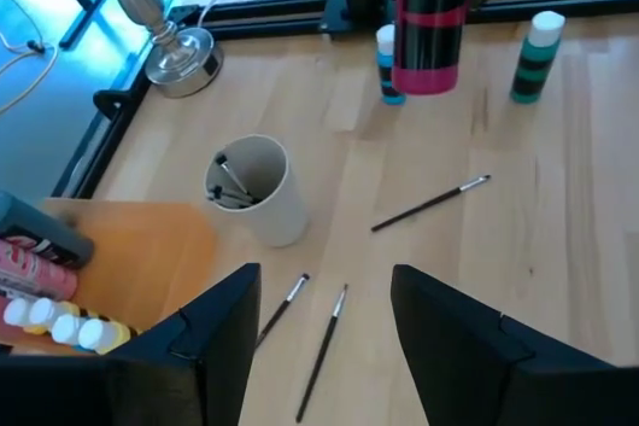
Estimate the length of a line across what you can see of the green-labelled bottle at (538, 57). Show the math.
Actual size ~ 3.4 cm
Edges: (520, 51), (552, 62)
Size in the image = sqrt((552 - 520)**2 + (62 - 51)**2) = 34 px
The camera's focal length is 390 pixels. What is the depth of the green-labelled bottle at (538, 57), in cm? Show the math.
Depth = focal length * actual size / size in the image = 390 * 3.4 / 34 = 39.0 cm
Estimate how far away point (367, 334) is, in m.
0.387
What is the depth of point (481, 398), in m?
0.065
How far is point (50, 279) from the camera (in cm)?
48.2
